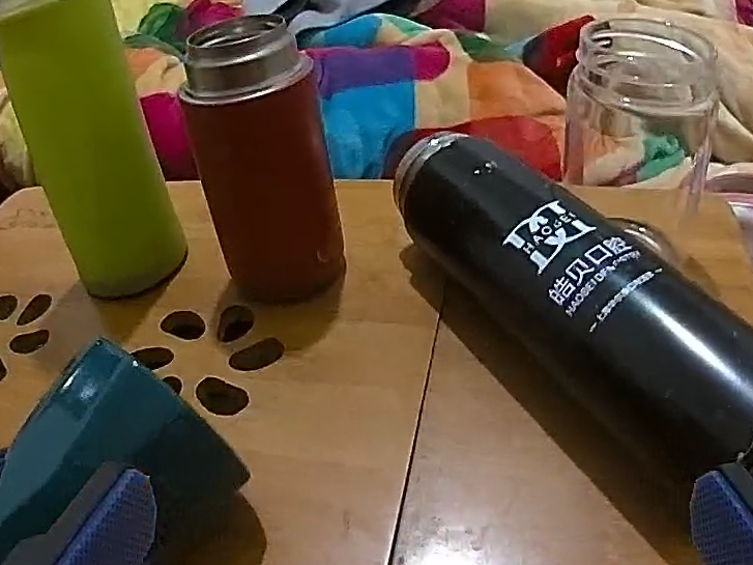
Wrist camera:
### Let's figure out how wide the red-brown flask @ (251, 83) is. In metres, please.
The red-brown flask @ (251, 83): about 0.058 metres.

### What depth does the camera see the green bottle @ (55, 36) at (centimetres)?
23.2 centimetres.

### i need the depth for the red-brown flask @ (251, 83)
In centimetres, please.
24.0 centimetres, roughly.

